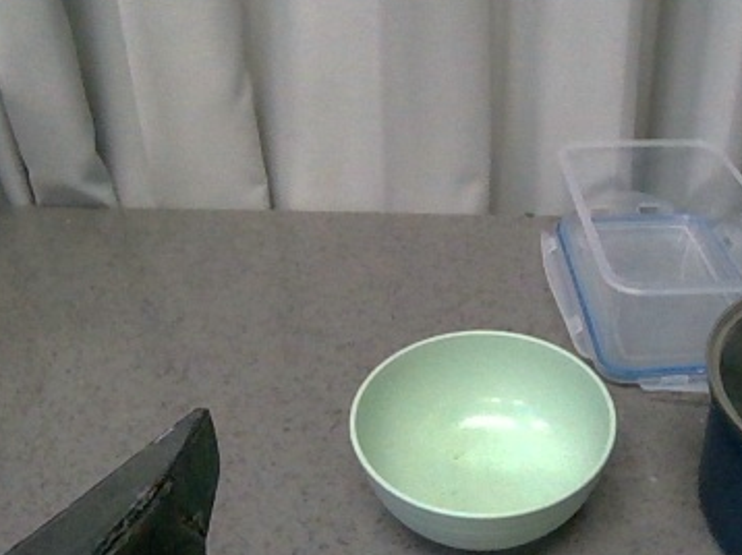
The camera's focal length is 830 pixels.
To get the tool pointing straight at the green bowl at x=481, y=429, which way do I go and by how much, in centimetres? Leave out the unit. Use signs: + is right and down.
(-0.5, 26.5)
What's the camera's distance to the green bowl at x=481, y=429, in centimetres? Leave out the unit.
48.0
